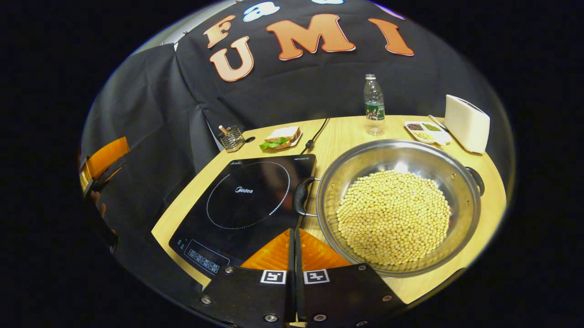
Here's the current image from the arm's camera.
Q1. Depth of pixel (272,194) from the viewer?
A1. 0.264 metres.

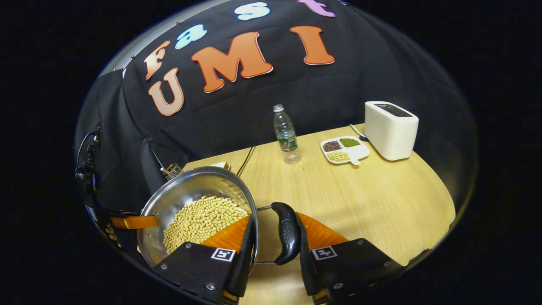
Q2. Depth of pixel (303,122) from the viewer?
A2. 0.680 metres.

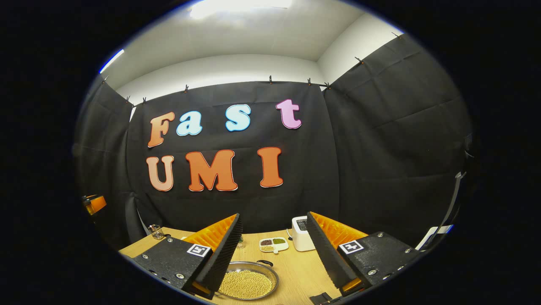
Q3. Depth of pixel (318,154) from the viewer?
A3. 1.013 metres.

